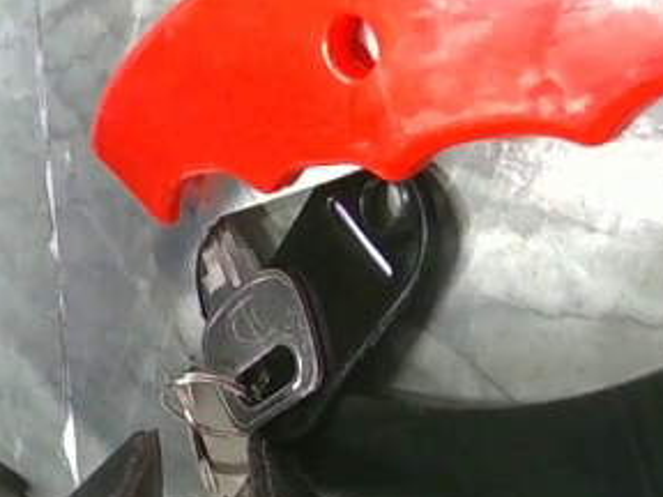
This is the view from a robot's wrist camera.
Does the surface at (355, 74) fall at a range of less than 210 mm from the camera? yep
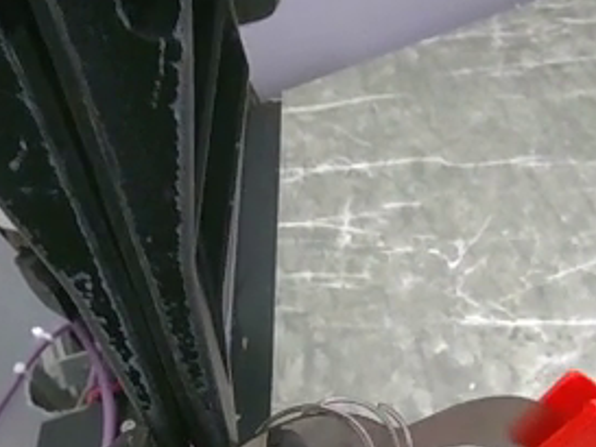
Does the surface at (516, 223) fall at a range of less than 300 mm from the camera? nope
